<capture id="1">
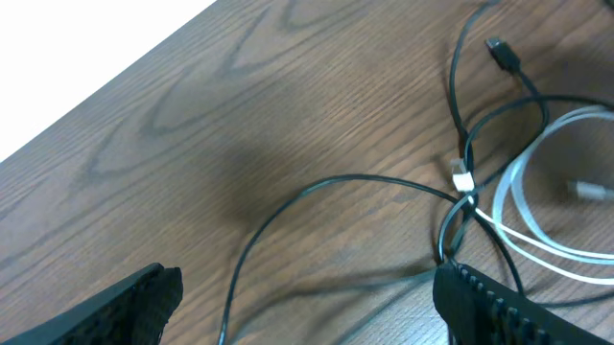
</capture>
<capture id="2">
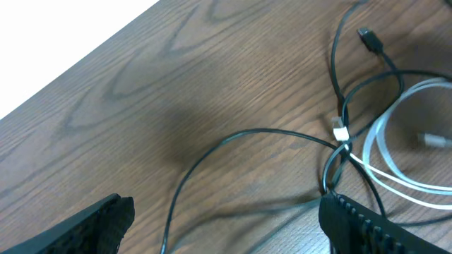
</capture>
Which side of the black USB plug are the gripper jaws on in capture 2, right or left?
Left
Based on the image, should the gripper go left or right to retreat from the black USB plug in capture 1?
Left
